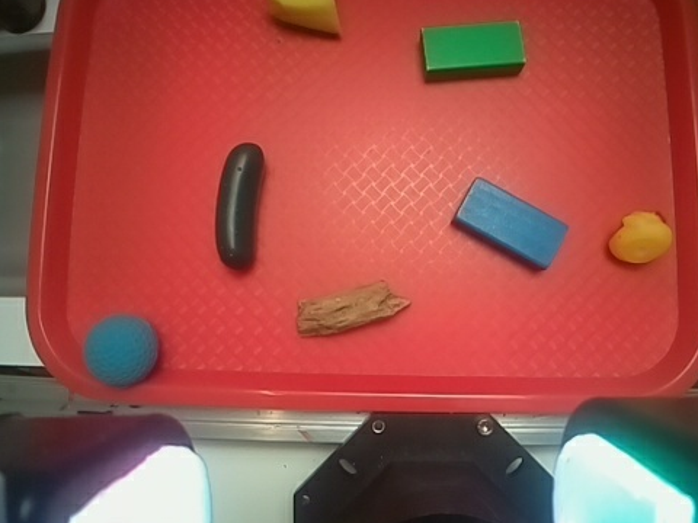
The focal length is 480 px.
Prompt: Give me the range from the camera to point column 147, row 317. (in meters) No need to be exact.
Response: 0.30 m, roughly.

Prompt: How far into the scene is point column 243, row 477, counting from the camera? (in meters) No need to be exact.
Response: Roughly 0.29 m from the viewpoint.

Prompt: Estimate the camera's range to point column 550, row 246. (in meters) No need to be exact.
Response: Approximately 0.28 m.

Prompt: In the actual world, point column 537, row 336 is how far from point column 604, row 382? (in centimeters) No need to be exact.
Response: About 5 cm, straight-line.

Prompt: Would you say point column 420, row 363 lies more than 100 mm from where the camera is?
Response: Yes.

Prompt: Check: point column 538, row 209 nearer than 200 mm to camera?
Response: No.

